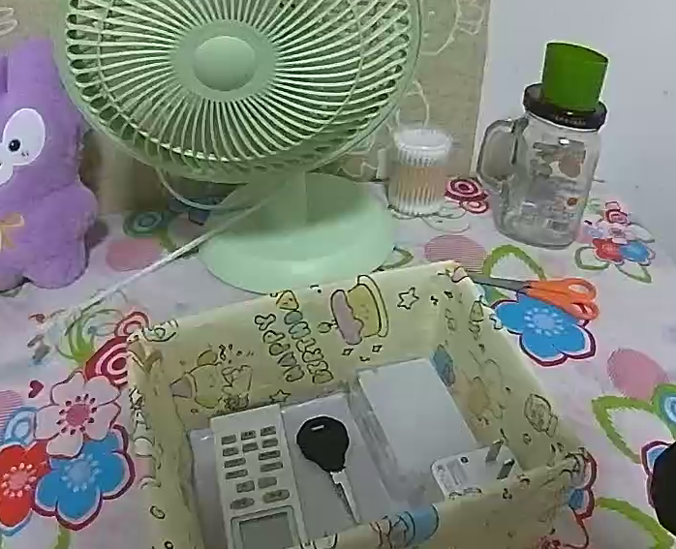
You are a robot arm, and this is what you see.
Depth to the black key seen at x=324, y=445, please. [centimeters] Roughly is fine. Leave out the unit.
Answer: 35
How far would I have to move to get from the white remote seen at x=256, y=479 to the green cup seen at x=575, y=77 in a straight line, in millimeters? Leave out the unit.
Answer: 384
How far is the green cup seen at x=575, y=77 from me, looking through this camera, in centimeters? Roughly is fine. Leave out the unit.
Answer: 44
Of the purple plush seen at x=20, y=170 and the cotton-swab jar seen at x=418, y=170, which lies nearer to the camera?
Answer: purple plush
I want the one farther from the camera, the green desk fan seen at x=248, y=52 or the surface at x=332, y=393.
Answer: surface at x=332, y=393
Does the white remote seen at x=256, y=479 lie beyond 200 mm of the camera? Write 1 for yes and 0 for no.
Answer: 1
